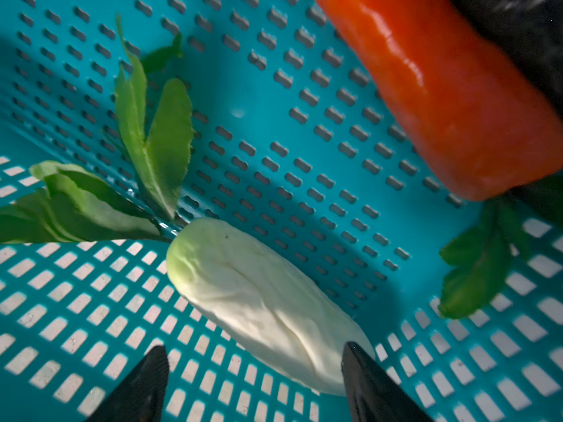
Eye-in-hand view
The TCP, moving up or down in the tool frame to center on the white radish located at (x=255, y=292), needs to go 0.7 centimeters up.
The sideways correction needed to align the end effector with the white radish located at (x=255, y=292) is 0.3 centimeters to the right.
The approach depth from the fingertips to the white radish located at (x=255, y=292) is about 2.6 centimeters.
